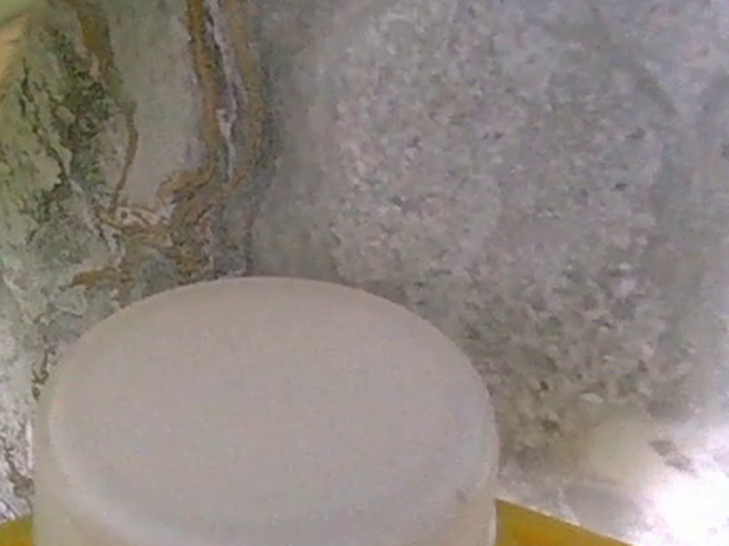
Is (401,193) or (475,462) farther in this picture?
(401,193)

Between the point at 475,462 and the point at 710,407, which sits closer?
the point at 475,462

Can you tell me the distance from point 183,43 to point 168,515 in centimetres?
5.2

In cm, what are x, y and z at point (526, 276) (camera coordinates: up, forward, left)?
(0.0, 9.1, -1.7)

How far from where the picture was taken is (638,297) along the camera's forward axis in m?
0.088

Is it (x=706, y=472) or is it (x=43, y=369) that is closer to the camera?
(x=706, y=472)

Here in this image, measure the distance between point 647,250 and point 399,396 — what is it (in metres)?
0.031

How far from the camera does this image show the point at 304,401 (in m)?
0.071

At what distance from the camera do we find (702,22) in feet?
0.245

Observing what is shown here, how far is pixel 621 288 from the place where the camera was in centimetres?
8.8

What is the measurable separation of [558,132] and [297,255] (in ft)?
0.107

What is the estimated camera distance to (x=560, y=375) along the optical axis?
3.75 inches

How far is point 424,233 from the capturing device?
0.092m

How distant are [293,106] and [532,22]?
0.026 m

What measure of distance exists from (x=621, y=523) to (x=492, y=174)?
4.6cm

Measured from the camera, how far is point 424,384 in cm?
7.4

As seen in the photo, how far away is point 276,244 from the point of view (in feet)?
0.322

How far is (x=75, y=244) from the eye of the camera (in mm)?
108

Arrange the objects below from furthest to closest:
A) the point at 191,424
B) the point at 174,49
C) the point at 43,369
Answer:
the point at 43,369 → the point at 174,49 → the point at 191,424

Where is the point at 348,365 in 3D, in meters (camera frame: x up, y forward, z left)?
(-0.008, 0.075, 0.002)

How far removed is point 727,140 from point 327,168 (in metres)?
0.039

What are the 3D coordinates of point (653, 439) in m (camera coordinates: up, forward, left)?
(-0.018, 0.096, -0.031)

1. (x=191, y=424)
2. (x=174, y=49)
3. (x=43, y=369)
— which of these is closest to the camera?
(x=191, y=424)
